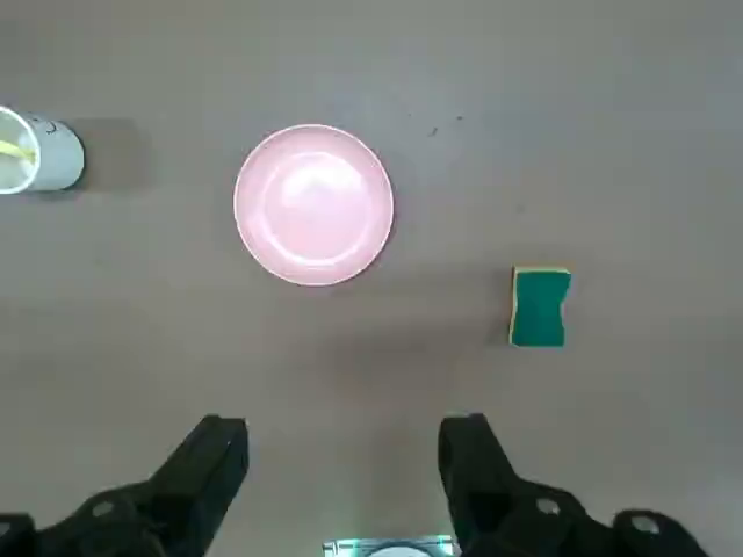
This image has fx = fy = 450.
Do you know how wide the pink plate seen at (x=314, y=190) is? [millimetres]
198 millimetres
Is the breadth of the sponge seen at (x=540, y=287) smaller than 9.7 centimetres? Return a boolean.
True
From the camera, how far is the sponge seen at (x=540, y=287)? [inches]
22.4 inches
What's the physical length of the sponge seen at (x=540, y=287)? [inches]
4.0 inches
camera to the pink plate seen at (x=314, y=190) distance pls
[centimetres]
57.3 centimetres
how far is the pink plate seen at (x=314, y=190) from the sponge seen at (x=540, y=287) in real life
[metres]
0.312 metres
